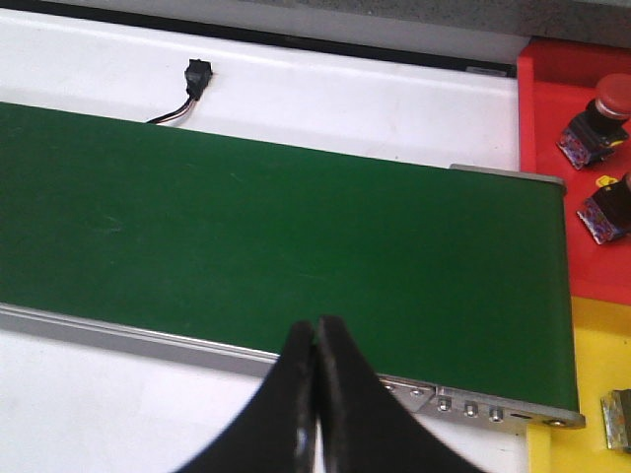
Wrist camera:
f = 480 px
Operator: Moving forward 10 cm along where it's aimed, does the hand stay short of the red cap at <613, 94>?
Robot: Yes
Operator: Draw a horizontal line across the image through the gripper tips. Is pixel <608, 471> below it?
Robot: Yes
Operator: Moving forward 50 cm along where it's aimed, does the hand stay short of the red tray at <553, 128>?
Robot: No
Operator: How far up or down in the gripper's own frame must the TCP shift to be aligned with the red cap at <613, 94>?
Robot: 3.5 cm up
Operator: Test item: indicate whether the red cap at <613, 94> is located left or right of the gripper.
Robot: Right
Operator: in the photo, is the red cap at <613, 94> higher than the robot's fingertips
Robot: Yes
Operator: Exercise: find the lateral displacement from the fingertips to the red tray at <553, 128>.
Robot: 21.1 cm to the right
